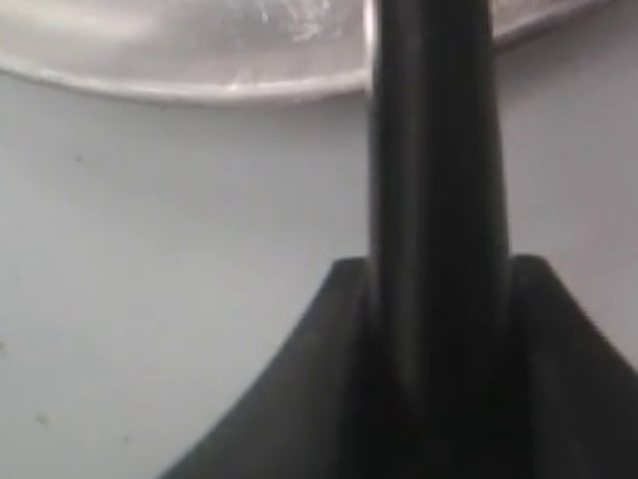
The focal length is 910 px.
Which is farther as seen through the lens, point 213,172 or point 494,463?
point 213,172

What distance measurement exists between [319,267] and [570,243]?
1.72 inches

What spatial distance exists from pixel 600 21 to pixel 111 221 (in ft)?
0.304

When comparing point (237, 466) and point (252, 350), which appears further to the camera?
point (252, 350)

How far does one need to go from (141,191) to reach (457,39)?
3.03 inches

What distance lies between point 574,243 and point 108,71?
0.081 meters

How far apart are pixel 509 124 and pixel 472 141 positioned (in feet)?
0.128

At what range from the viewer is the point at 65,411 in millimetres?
181

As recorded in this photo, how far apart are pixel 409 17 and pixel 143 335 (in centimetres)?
8.7

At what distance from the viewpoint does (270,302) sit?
0.165 meters

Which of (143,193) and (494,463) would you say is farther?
(143,193)

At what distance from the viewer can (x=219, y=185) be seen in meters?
0.164

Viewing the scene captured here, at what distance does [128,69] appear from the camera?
0.500 feet

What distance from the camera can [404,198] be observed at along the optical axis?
11.0 cm

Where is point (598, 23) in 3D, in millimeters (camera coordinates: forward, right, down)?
(140, 44, -34)

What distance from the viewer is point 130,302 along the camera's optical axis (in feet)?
0.566

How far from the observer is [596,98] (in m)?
0.141

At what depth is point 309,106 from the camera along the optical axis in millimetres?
157

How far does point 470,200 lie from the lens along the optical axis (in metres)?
0.108

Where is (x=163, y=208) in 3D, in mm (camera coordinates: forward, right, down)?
(168, -27, -6)

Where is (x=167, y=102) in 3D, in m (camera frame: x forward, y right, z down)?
(0.151, -0.025, -0.022)
